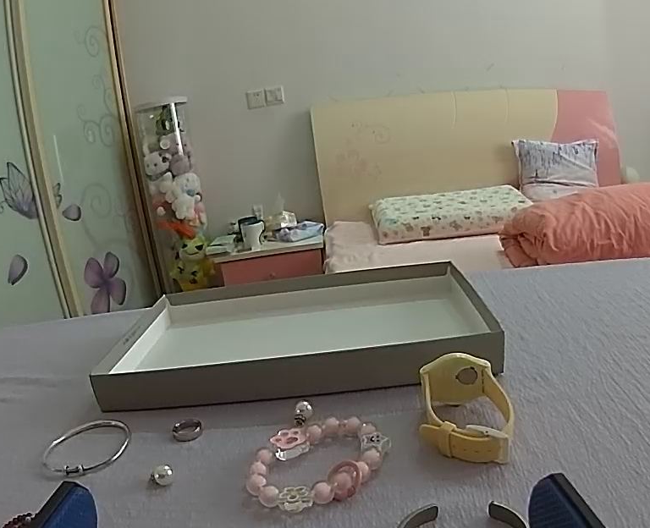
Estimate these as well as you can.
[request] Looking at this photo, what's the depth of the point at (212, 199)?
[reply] about 97.4 in
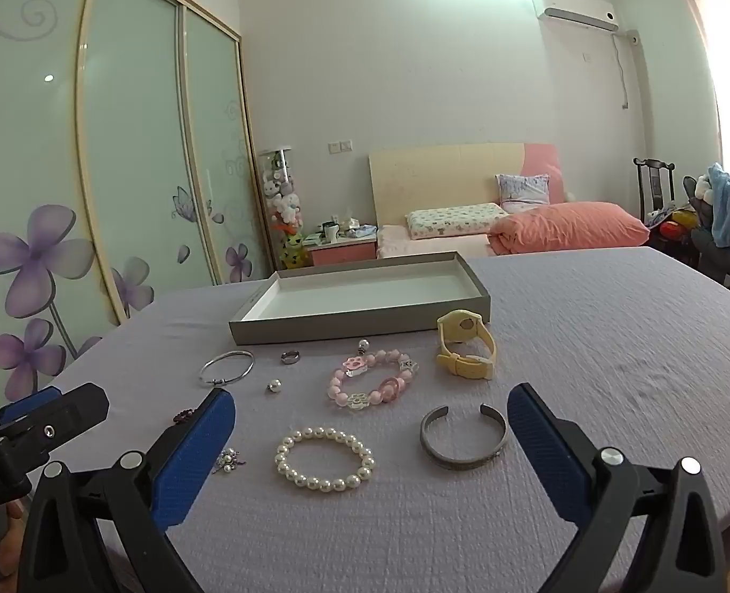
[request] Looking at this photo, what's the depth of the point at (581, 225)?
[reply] about 44.4 in
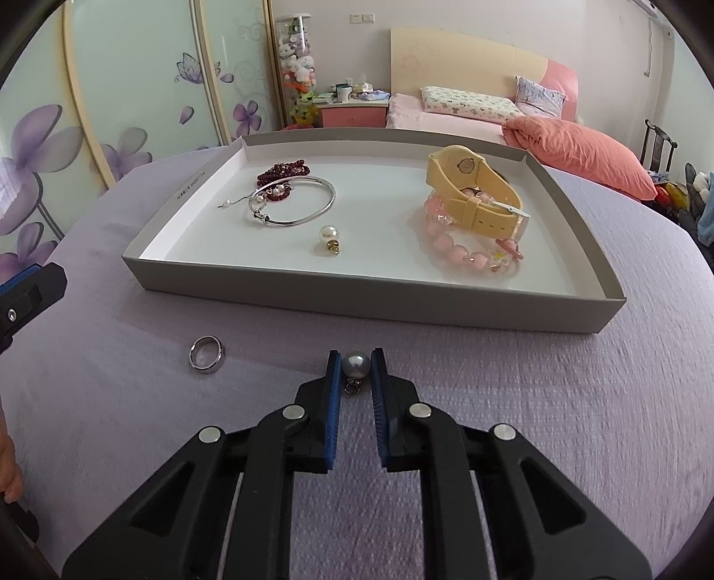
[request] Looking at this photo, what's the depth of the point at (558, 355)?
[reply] about 4.8 in
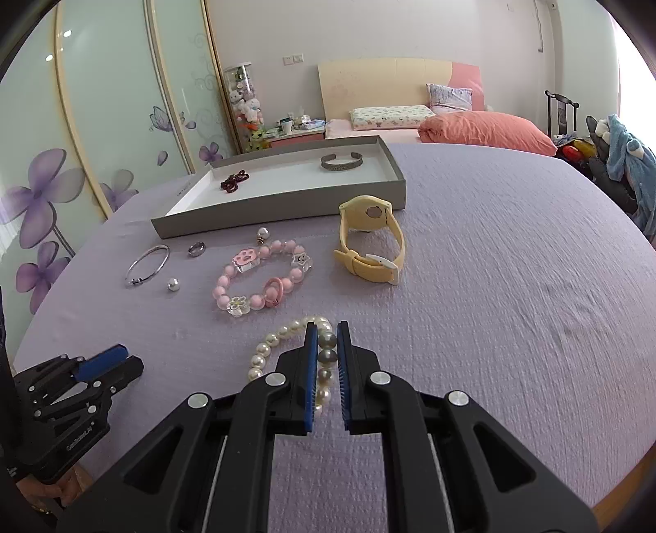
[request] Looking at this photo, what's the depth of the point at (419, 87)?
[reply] about 65.5 in
